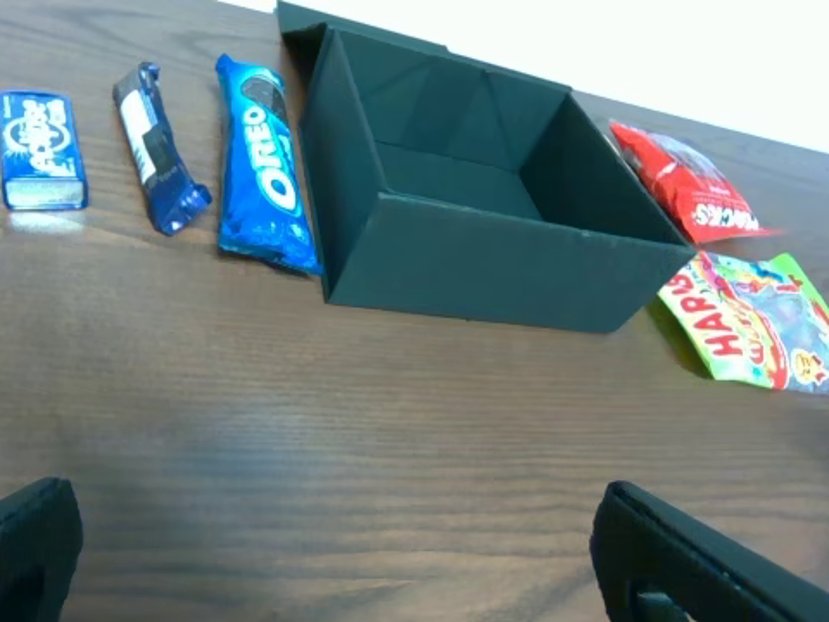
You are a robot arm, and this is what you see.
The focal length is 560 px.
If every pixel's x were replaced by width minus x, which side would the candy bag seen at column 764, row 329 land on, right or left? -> Left.
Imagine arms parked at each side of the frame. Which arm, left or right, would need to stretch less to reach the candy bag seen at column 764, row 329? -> Right.
